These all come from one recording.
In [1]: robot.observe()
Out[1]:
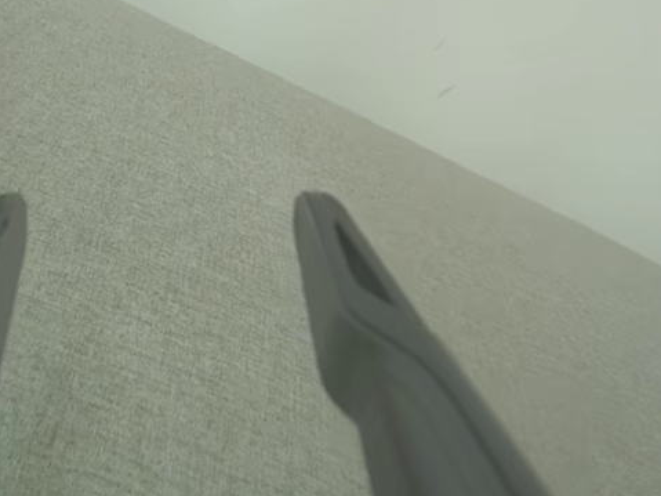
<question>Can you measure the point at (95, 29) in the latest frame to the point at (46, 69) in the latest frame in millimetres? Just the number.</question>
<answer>75</answer>
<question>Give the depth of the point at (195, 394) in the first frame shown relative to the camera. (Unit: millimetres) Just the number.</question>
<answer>223</answer>
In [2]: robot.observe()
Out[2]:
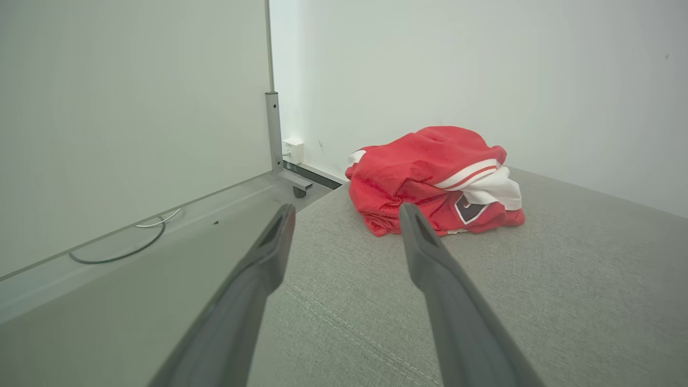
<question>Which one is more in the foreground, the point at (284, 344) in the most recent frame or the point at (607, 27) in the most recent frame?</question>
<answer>point at (284, 344) in the most recent frame</answer>
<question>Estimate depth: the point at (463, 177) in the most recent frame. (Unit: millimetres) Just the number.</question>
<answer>279</answer>
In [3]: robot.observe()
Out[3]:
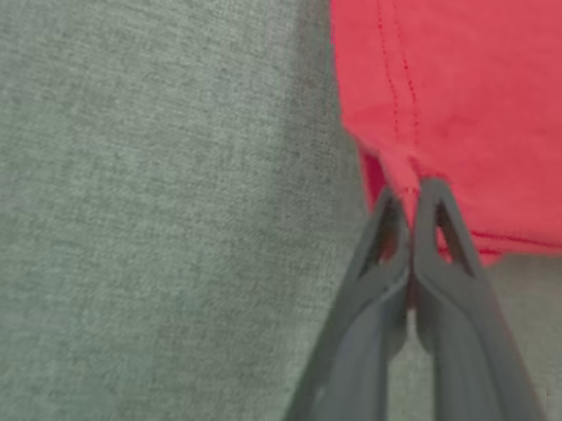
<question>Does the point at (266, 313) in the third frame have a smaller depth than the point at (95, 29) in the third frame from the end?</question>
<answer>yes</answer>
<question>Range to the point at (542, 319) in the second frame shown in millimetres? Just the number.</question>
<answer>224</answer>
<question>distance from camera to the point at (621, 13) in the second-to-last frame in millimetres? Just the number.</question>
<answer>470</answer>
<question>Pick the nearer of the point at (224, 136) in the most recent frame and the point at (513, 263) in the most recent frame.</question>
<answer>point at (224, 136) in the most recent frame</answer>
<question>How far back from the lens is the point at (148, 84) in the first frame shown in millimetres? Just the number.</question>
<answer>346</answer>
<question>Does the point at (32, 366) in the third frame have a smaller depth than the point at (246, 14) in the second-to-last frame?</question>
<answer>yes</answer>
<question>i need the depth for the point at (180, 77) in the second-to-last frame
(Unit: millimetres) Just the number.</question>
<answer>685</answer>
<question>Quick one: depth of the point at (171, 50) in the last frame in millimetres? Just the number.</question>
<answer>145</answer>
